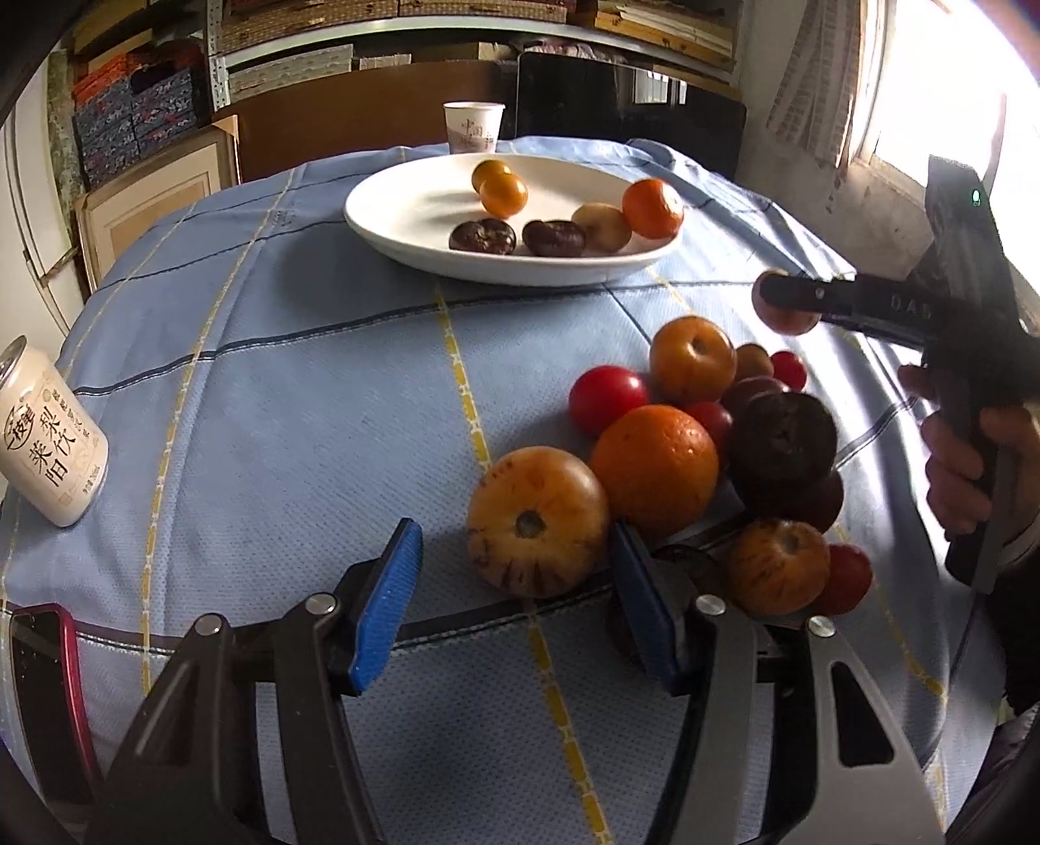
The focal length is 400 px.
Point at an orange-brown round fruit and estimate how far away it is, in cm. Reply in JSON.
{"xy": [539, 511], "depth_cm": 11.3}
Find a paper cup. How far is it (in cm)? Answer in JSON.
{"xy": [474, 124], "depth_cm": 36.0}
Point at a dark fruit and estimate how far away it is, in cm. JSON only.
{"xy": [489, 236], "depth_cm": 22.0}
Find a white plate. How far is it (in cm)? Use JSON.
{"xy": [406, 209], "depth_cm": 28.9}
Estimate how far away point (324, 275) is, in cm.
23.8
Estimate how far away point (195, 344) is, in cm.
19.1
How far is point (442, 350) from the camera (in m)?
0.197
